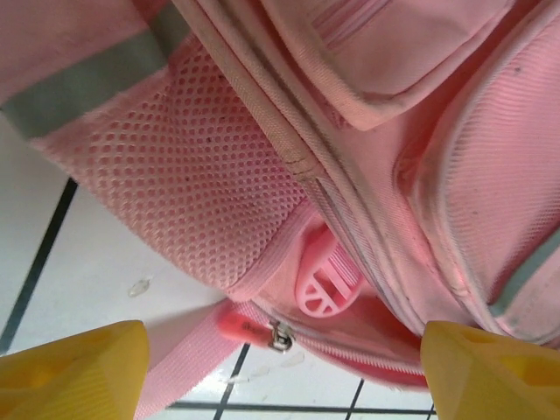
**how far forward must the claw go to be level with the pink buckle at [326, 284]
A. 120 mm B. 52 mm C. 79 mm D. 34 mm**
B.

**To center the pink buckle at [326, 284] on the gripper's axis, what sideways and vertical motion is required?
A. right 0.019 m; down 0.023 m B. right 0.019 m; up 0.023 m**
A.

